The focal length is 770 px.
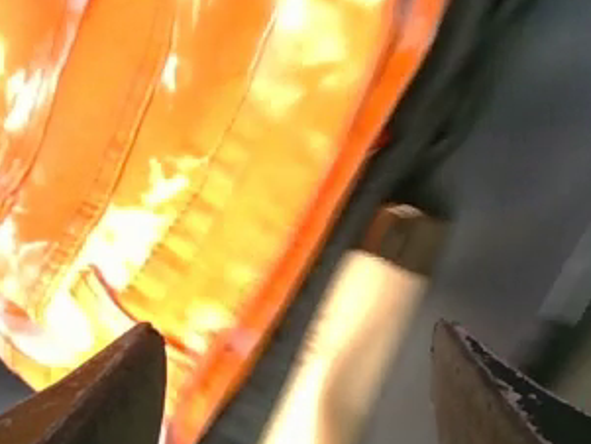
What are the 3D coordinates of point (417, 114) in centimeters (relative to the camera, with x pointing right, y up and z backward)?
(4.3, 3.7, -26.9)

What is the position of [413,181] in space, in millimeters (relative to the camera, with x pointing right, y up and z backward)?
(42, 14, -273)

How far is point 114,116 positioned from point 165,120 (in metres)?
0.03

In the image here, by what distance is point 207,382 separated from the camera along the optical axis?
0.893 ft

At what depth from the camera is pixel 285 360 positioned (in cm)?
27.8

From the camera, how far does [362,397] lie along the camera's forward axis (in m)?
0.28

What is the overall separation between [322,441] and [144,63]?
14.9 centimetres

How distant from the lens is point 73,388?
108 mm

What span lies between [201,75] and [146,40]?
3.0 centimetres

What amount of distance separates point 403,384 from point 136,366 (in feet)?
0.56

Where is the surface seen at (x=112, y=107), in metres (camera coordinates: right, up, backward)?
(-0.067, 0.042, -0.284)

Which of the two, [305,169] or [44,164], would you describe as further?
[44,164]

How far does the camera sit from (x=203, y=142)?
0.853 ft

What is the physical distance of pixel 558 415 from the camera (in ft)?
0.32

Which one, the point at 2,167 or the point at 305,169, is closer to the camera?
the point at 305,169

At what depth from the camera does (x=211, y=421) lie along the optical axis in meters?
0.28

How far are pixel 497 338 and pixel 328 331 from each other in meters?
0.06

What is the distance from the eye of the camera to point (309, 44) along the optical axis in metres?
0.23

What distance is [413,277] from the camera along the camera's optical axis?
271mm

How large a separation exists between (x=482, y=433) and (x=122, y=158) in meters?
0.20
